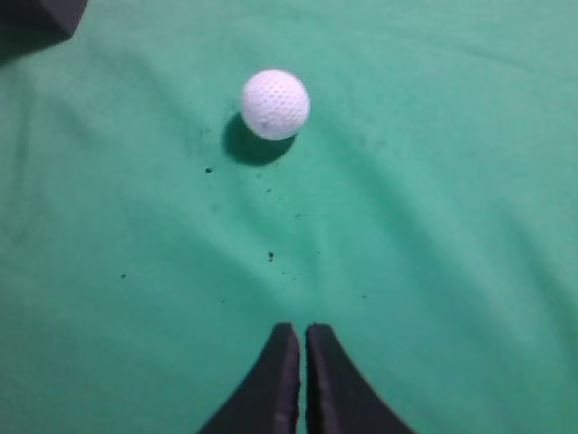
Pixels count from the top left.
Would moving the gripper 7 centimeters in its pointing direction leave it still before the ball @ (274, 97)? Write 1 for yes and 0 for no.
1

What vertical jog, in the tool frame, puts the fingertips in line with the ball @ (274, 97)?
2.3 centimeters up

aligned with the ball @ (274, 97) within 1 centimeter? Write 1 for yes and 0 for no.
0

